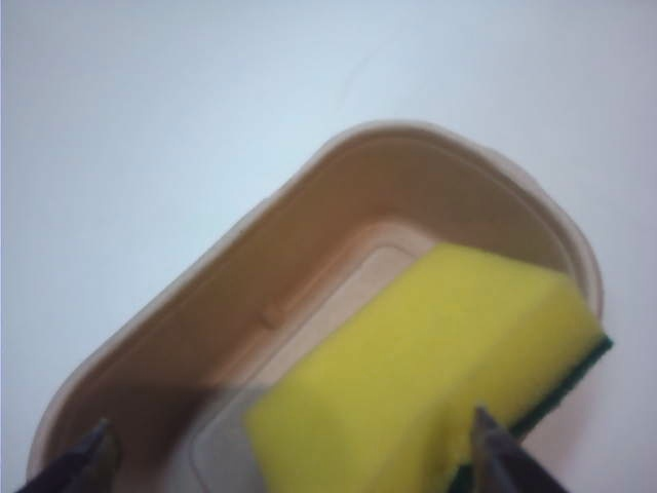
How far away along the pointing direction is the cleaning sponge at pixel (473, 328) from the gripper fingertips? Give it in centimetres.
4.5 centimetres
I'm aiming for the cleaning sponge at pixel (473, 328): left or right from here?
Right
